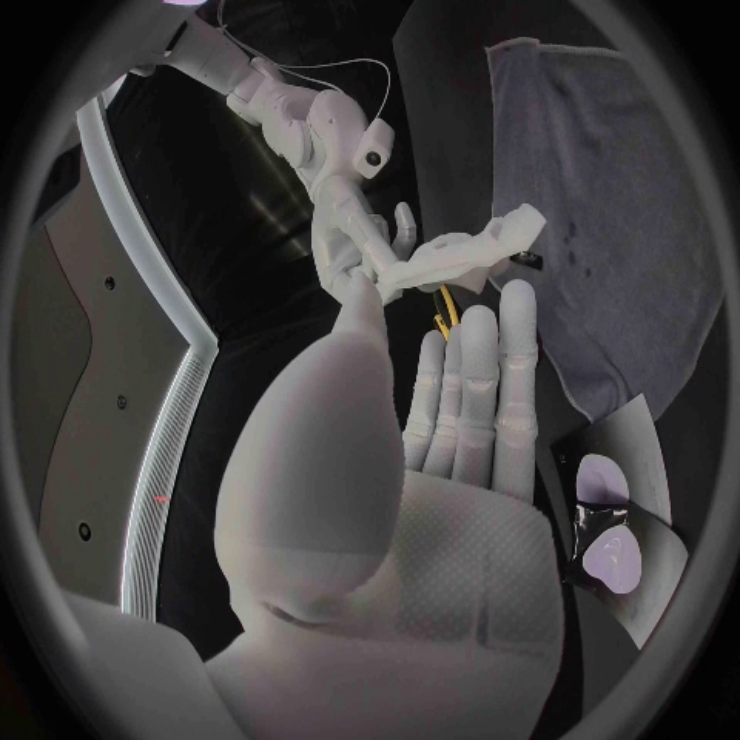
Compute the depth of the point at [492, 287] in camera coordinates. In inches, please. Return JSON. -> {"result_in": 13.0}
Based on this photo, what's the distance between the point at [492, 287] and the point at [450, 154] (inches)? Return JSON. -> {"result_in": 9.1}
Can you tell me which is farther away, the point at [224, 420] or the point at [230, 324]? Return JSON. -> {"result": "point at [230, 324]"}
If I'm looking through this camera, how far away is the point at [458, 218] (inches)? Return JSON. -> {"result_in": 14.8}
Between the point at [302, 195] and the point at [290, 335], which is further from where the shot was taken? Return JSON. -> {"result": "point at [290, 335]"}
Between the point at [458, 218] and the point at [224, 420], what's the distance (inches)? Return JSON. -> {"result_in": 46.1}
